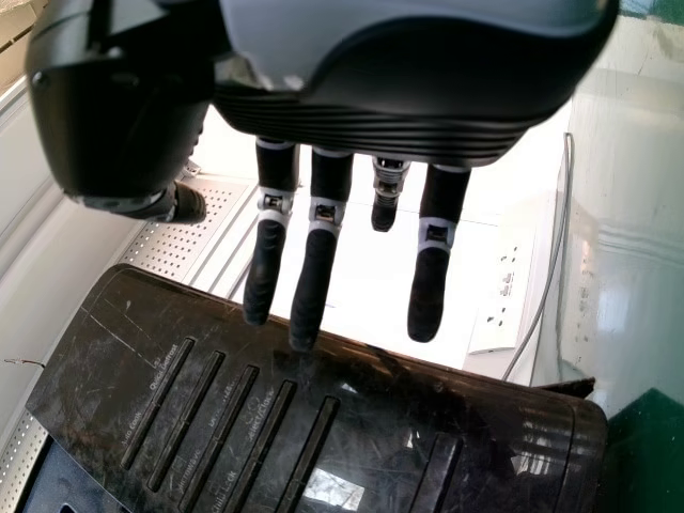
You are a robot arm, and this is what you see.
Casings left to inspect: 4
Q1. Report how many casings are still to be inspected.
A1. There are 4 casings left to inspect.

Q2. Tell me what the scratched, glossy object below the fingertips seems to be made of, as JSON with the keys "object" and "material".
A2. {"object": "scratched glossy object", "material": "plastic"}

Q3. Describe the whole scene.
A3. A black robotic hand with grey segments at its finger joints reaches down over a glossy, scratched black casing with a row of long slots. Behind it are a brightly lit white surface, a perforated pale panel, a white power strip and a grey cable. A patch of green shows at the lower right.

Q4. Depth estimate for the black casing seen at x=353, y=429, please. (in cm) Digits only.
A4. 13.6

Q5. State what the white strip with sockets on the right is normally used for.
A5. It is normally used to supply electricity to several plugged-in devices.

